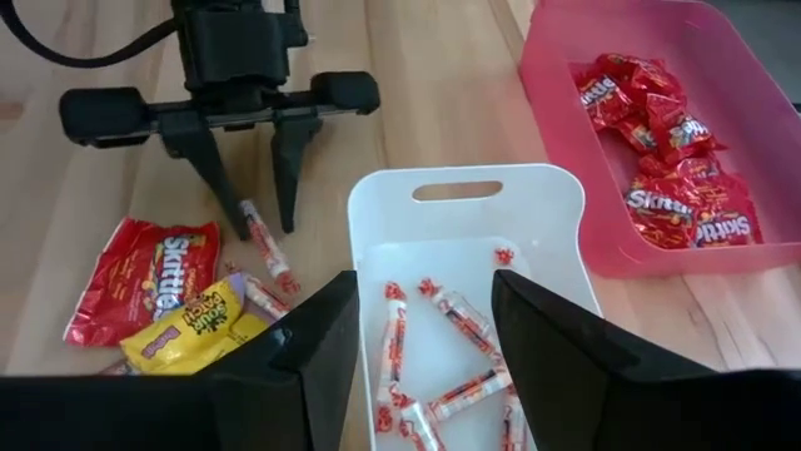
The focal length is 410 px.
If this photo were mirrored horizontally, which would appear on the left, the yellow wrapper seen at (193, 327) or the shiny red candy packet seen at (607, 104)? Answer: The shiny red candy packet.
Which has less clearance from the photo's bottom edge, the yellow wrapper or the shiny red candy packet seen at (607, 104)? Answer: The yellow wrapper.
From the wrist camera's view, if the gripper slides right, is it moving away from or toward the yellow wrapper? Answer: Away from.
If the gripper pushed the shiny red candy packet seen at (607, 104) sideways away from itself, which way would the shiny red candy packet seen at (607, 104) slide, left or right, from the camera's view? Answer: Right.
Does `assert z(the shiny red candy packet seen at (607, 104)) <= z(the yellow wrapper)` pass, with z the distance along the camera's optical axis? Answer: No.
